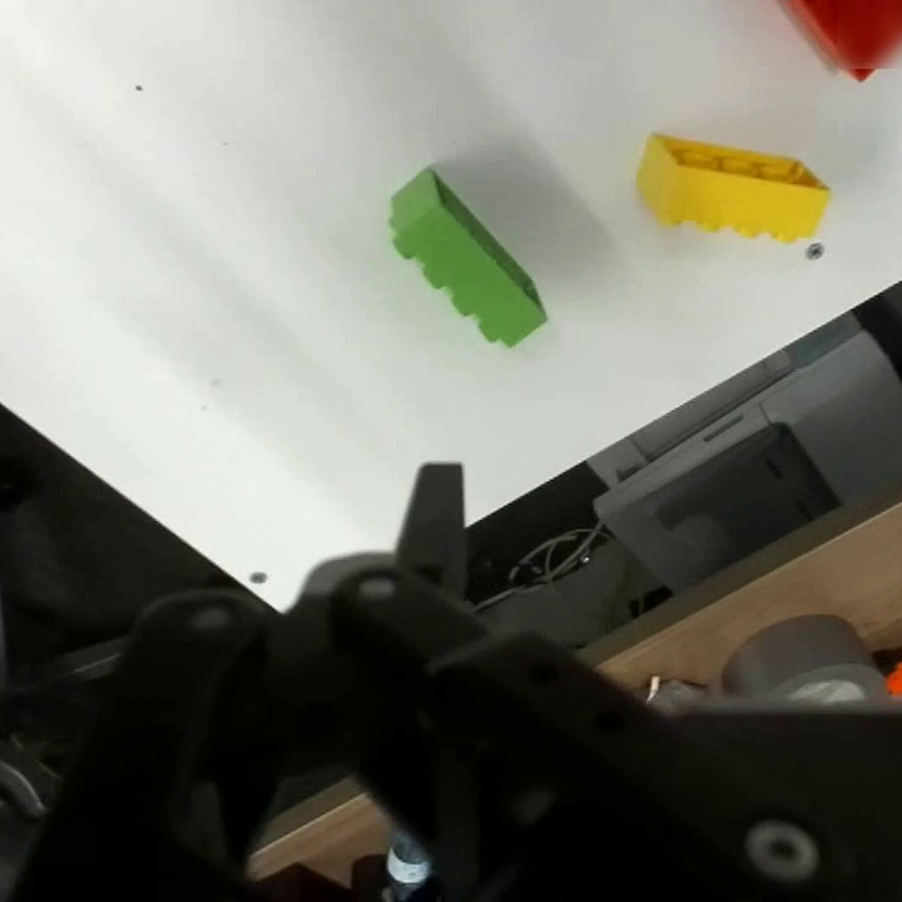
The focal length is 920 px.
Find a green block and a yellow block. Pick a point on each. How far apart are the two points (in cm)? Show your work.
Green block: pixel (467, 264), depth ≈ 32.4 cm
Yellow block: pixel (732, 192), depth ≈ 32.7 cm
Offset across the image ≈ 9.7 cm
Depth offset = 32.7 − 32.4 = 0.3 cm
Distance = √(offset across the image² + depth offset²) = √(9.7² + 0.3²) = 9.7 cm
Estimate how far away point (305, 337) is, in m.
0.366
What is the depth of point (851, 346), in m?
1.140
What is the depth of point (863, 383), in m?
1.149
